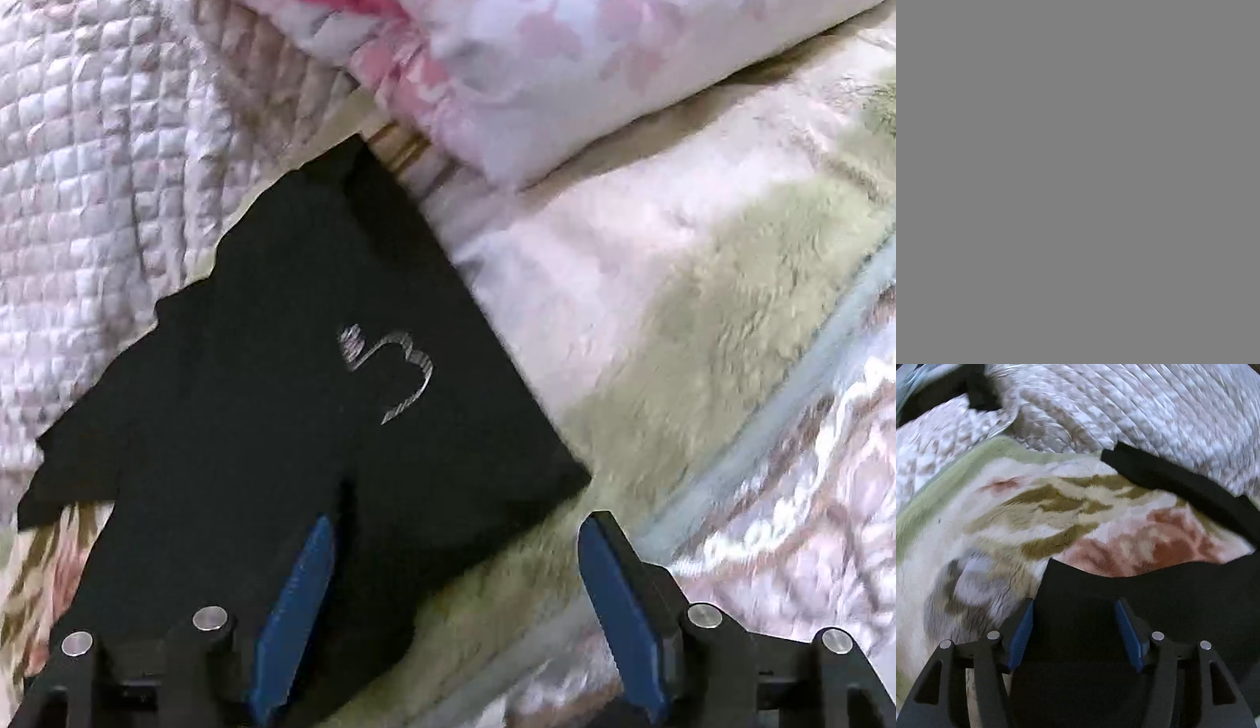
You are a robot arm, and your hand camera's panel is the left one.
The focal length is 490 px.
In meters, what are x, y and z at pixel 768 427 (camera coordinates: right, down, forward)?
(0.095, 0.017, 0.120)

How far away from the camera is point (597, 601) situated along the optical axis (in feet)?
0.31

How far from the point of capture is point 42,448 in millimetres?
484

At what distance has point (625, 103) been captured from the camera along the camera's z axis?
16.5 cm

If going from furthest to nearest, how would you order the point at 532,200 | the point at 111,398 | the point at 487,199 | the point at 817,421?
1. the point at 111,398
2. the point at 487,199
3. the point at 532,200
4. the point at 817,421

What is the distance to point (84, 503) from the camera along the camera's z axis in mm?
382

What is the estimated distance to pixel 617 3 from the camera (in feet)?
0.40

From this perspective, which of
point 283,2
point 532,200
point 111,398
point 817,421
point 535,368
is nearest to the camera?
point 817,421

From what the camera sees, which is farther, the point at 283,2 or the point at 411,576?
the point at 283,2

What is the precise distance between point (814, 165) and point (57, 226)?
63.2cm

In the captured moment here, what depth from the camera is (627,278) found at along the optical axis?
157 mm

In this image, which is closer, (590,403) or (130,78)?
(590,403)

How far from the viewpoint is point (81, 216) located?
39.2 cm

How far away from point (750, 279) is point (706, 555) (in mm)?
86

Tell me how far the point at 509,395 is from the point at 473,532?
0.05m

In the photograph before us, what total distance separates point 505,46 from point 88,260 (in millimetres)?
502

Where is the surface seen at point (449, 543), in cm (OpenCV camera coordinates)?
(0.0, 5.6, 14.5)

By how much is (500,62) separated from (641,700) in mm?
180

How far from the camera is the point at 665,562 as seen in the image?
0.12m

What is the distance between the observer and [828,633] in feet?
0.19

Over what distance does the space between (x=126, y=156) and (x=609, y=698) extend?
0.58 meters

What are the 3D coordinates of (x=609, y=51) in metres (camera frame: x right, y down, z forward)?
(0.056, -0.111, 0.137)

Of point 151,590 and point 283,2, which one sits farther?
point 283,2
